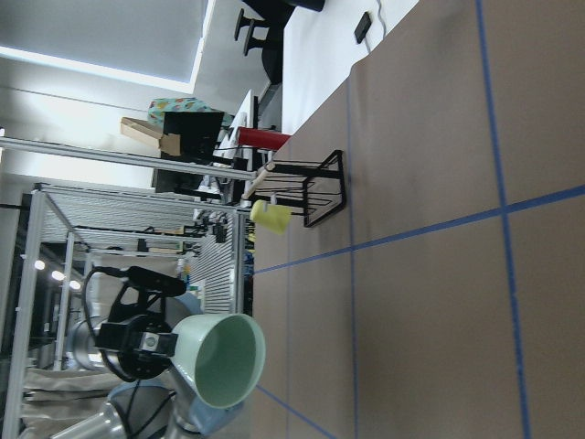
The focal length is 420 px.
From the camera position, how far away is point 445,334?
59.8cm

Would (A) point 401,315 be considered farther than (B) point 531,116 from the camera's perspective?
Yes

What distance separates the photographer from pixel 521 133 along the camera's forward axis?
19.84 inches

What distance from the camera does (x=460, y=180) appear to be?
0.60 meters

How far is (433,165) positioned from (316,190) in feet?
1.50

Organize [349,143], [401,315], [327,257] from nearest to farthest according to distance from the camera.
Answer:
[401,315]
[349,143]
[327,257]

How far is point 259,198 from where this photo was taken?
3.773 ft

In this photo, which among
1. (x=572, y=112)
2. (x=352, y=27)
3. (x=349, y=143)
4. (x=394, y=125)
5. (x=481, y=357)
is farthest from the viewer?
(x=352, y=27)

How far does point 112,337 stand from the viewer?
416mm

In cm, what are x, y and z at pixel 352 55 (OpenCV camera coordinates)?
(16.8, -45.8, 118.6)

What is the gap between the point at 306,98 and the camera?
4.918ft

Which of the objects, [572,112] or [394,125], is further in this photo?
[394,125]

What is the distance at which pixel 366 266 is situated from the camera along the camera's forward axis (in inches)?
32.34

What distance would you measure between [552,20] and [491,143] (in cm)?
15.0

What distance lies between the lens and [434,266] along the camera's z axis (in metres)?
0.63

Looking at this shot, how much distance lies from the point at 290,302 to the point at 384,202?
541 mm

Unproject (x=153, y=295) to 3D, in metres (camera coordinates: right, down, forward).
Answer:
(-0.180, 0.100, 0.543)

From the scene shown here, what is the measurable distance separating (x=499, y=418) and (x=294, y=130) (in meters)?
1.27

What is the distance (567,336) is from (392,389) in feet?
1.13

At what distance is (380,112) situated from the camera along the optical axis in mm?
821

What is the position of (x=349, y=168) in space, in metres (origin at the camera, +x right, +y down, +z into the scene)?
(0.125, -0.108, 0.924)

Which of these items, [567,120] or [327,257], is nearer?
[567,120]

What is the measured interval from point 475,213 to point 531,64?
0.629ft
